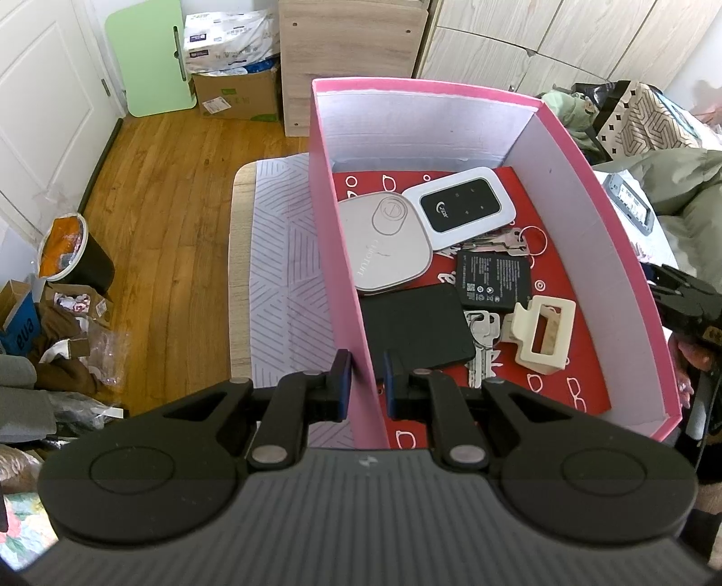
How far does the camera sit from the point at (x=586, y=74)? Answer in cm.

92.1

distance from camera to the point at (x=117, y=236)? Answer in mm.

1001

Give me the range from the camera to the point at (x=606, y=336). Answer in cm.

22.2

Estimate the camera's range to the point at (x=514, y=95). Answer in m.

0.243

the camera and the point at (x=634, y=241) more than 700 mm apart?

no

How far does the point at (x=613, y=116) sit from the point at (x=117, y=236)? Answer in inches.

67.1

